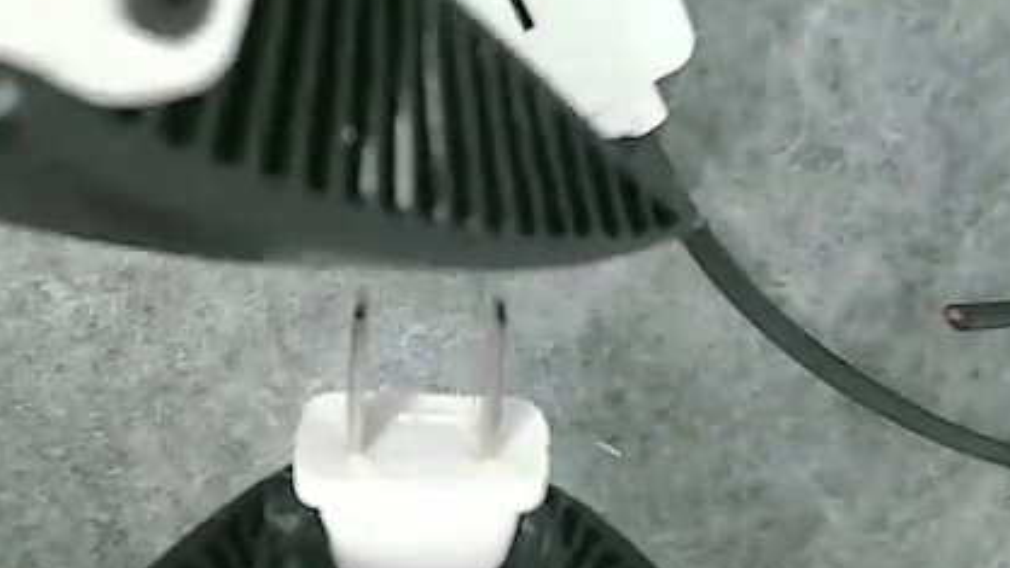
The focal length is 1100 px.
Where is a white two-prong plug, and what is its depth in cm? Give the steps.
Pixel: (421, 484)
Opposite edges: (315, 507), (532, 507)
Span in the image = 532 − 315 = 217 px
Physical span ≈ 2.4 cm
Depth = focal length × physical span / span in the image = 1100 × 2.4 / 217 = 12.2 cm
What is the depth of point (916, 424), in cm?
21.1
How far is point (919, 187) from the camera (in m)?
0.196
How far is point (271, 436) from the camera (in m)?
0.196
